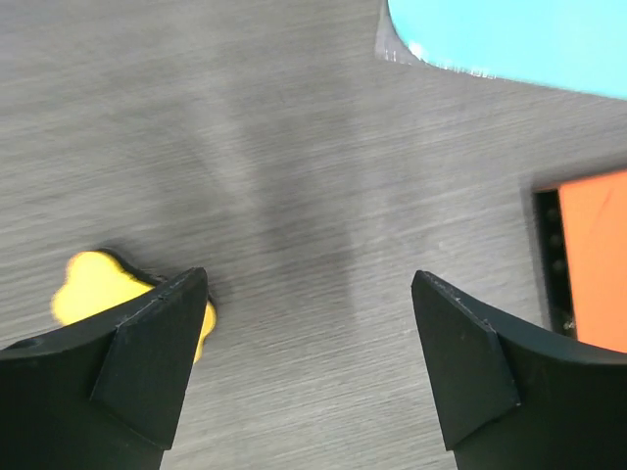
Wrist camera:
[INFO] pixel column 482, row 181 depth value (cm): 20.9
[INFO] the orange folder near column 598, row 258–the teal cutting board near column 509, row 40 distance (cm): 12.6
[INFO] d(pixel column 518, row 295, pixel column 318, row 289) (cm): 11.4
